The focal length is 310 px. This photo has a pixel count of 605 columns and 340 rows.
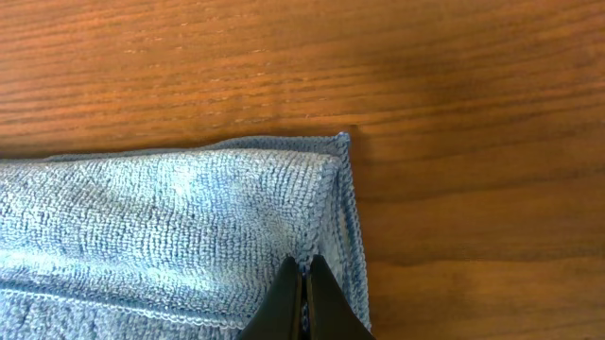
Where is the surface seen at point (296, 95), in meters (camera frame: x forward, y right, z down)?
(0.145, -0.002, -0.034)

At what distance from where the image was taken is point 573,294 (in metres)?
0.114

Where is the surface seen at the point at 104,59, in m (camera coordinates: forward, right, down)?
(0.162, -0.104, -0.058)

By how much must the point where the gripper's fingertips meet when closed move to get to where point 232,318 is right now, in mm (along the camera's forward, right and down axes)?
(24, -26, 23)

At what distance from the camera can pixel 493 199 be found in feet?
0.409

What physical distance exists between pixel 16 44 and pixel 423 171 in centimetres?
22.7

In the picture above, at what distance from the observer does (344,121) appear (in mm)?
140

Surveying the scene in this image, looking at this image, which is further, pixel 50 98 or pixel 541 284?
pixel 50 98

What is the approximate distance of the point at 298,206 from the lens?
0.348 feet

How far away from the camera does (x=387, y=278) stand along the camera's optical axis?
12.2cm

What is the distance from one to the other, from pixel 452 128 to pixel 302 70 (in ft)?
0.242

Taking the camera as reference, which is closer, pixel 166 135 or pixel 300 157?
pixel 300 157

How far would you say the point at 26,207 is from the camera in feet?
0.407

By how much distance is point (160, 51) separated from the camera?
0.524 feet

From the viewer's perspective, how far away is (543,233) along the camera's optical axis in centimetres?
12.0

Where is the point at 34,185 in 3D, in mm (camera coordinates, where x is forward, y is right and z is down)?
(128, -112, 7)

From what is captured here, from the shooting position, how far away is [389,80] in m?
0.142

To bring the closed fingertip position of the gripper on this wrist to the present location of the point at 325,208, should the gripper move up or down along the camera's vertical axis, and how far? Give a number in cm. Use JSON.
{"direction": "up", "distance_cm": 2.1}

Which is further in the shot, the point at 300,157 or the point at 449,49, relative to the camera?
the point at 449,49

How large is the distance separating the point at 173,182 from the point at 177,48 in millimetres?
80

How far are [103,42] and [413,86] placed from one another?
0.538 ft

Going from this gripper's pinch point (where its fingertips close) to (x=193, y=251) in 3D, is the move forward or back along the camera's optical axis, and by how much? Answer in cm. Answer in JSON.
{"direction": "forward", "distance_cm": 1.9}

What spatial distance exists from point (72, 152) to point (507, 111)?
204mm

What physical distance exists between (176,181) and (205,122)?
38 millimetres

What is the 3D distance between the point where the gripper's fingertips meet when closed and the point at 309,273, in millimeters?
15
